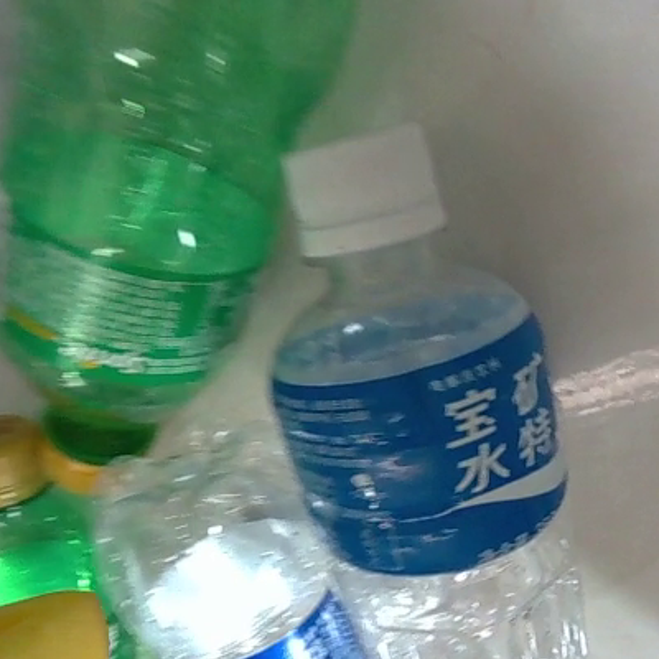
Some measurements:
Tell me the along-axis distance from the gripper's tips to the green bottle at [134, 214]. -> Roughly 5.3cm.
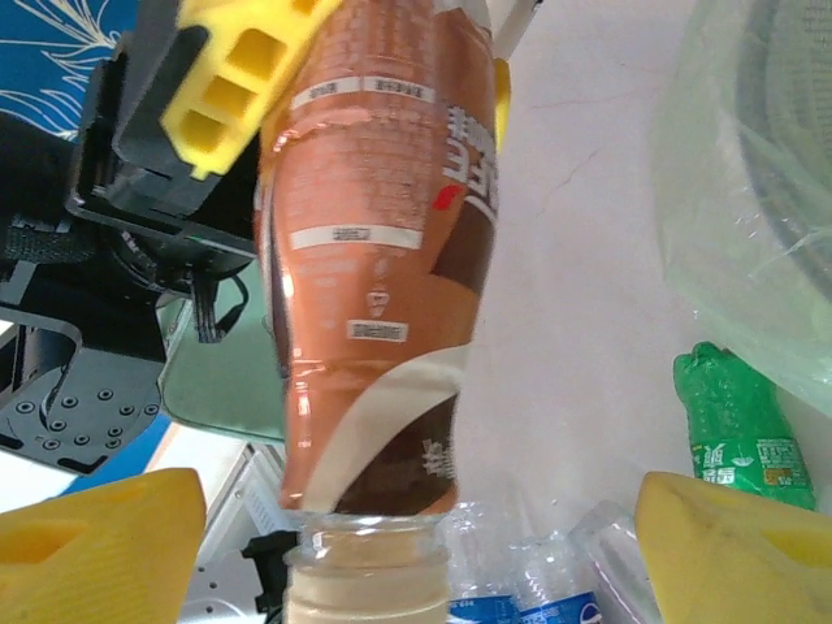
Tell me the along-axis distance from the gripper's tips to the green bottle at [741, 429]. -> Roughly 18.3cm.
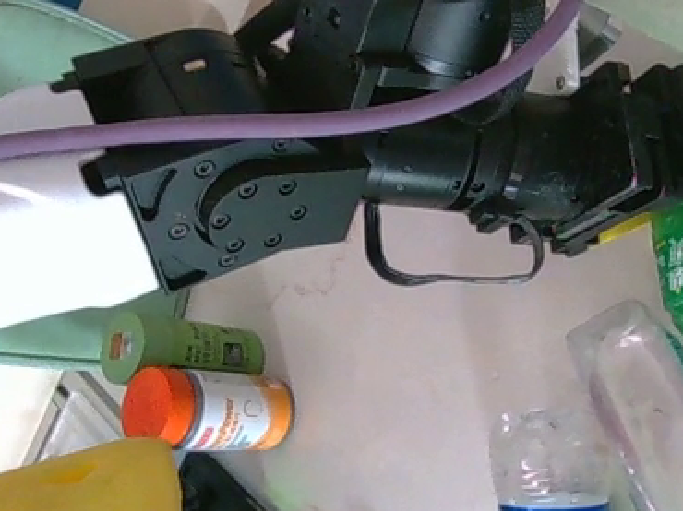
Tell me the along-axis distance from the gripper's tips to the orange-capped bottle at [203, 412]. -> Roughly 28.6cm.
